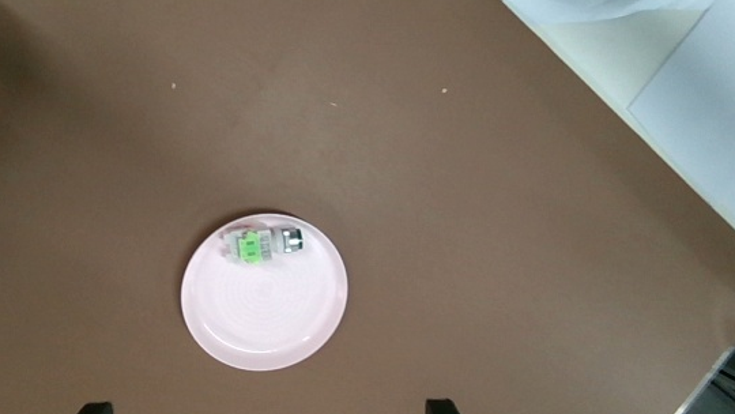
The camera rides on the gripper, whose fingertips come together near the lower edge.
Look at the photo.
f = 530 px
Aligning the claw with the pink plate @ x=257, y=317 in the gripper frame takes 3.9 centimetres to the left and 10.4 centimetres down.
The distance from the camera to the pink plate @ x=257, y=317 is 60.4 centimetres.
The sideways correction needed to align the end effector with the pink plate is 3.9 centimetres to the left.
